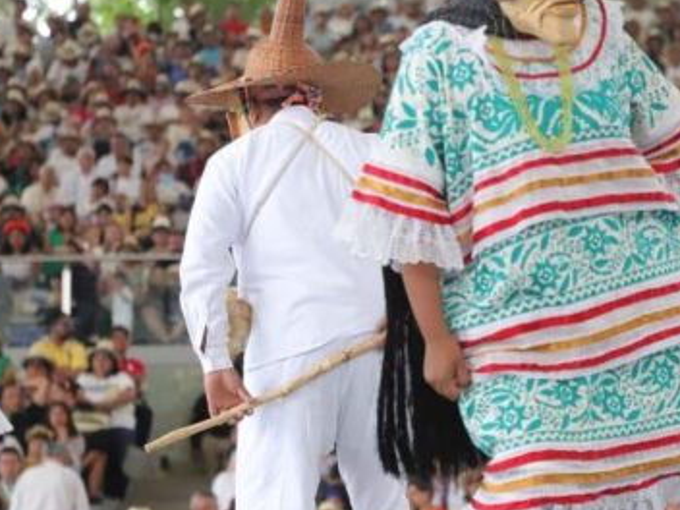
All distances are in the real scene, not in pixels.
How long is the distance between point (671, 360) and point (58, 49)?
17539mm

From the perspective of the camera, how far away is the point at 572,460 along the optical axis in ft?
20.6

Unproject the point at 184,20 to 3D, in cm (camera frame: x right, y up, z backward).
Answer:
(-145, 220, -2479)

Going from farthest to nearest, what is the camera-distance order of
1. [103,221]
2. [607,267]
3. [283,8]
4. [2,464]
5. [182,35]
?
[182,35], [103,221], [2,464], [283,8], [607,267]

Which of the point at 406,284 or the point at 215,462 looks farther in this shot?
the point at 215,462

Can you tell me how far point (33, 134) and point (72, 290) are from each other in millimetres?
4726

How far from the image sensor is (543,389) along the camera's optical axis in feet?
20.7

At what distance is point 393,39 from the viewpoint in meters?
22.5

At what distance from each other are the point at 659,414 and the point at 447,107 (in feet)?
3.01

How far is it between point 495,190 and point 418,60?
0.39 meters

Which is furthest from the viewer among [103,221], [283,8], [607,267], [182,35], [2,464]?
[182,35]

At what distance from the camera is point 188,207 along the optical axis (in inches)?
739

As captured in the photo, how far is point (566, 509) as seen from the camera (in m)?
6.29

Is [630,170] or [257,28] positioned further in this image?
[257,28]

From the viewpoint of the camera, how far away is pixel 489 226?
253 inches

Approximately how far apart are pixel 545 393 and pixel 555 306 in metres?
0.22

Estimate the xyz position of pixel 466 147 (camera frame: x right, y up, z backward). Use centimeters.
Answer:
(31, 27, -651)

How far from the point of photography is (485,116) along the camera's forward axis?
647cm

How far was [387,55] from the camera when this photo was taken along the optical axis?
862 inches

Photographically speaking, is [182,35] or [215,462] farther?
[182,35]

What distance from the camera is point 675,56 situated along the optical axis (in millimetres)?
21463

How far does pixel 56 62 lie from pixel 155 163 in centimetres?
415

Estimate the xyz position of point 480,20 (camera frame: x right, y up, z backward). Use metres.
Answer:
(0.35, 0.59, -6.64)
